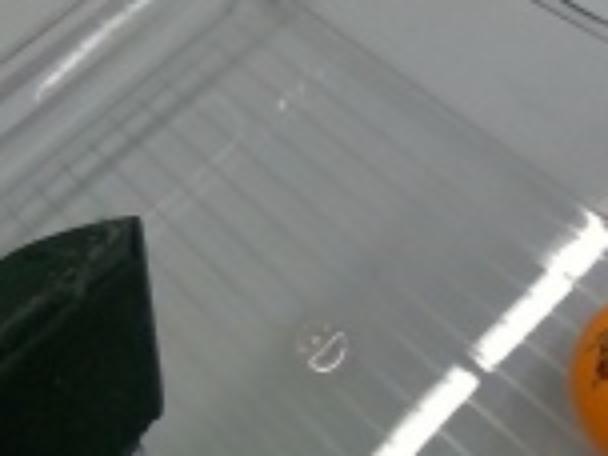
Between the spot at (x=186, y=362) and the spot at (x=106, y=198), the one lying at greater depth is the spot at (x=106, y=198).
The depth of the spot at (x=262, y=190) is 27.6 centimeters.
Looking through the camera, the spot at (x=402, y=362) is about 23.2 centimeters away.
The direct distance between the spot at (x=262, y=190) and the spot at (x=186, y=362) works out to 5.6 centimeters.
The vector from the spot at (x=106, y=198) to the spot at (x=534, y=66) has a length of 14.2 centimeters.
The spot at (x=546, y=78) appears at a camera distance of 26.1 centimeters.
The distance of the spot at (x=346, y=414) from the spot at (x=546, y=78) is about 11.8 centimeters.
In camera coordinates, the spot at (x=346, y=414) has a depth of 23.1 centimeters.
